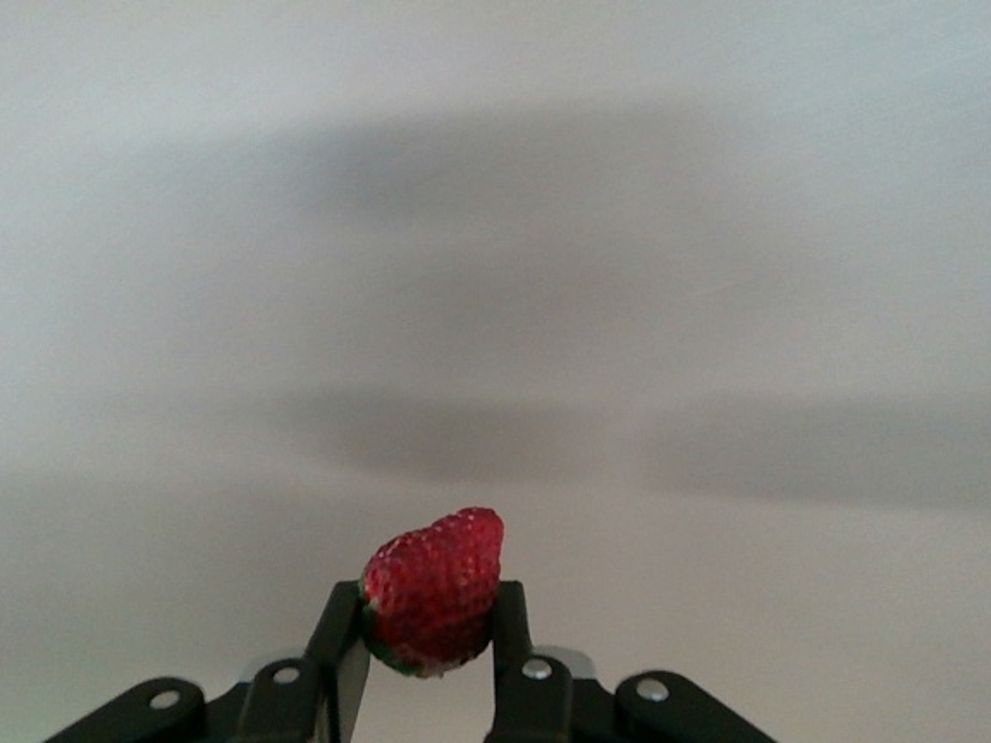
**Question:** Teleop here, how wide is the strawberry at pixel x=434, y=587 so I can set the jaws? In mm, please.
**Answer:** ~30 mm

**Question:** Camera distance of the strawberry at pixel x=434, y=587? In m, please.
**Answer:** ~0.141 m

